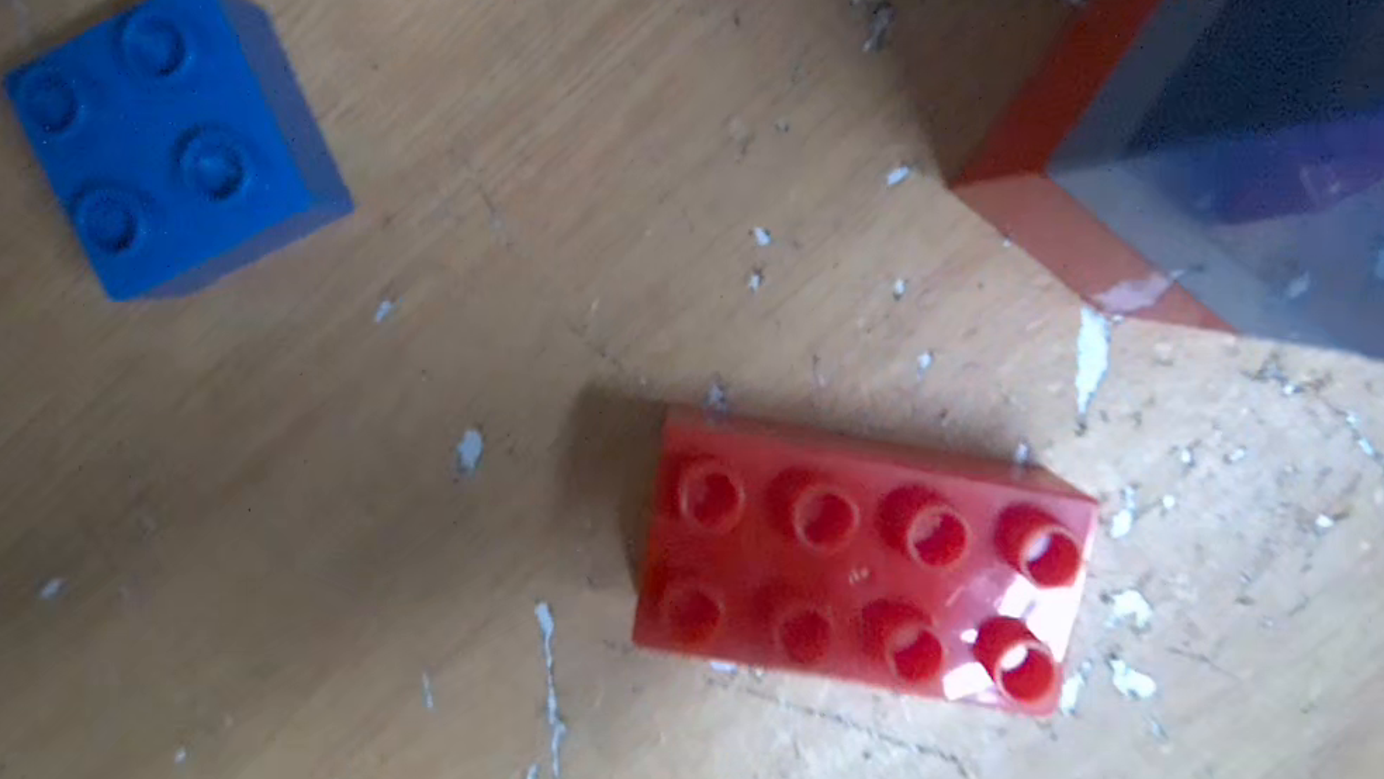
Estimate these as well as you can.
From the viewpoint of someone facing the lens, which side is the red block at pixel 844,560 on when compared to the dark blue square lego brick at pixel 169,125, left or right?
left
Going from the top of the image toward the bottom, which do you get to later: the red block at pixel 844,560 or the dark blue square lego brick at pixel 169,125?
the red block
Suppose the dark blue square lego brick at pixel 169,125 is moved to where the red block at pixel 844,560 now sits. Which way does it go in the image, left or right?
right
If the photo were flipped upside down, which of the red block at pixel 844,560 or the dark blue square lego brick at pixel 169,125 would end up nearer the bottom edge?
the dark blue square lego brick
